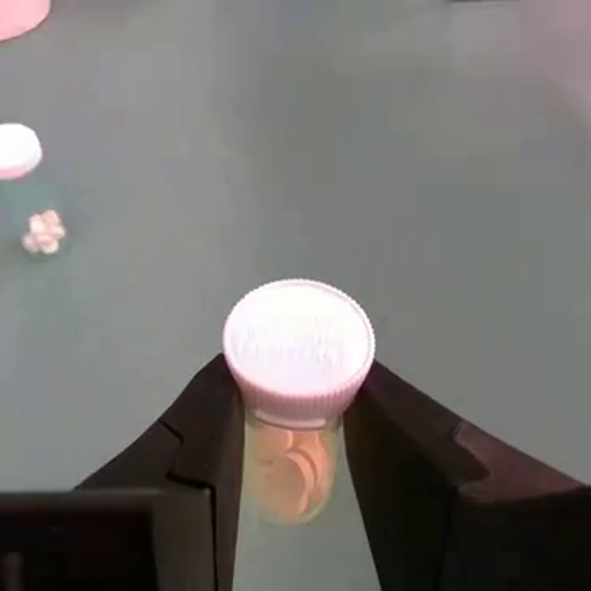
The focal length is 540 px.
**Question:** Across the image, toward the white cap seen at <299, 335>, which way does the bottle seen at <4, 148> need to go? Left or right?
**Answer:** Right

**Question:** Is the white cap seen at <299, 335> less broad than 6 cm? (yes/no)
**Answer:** Yes

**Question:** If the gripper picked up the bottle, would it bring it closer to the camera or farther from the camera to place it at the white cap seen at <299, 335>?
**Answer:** Closer

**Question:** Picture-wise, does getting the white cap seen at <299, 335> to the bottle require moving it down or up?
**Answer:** Up

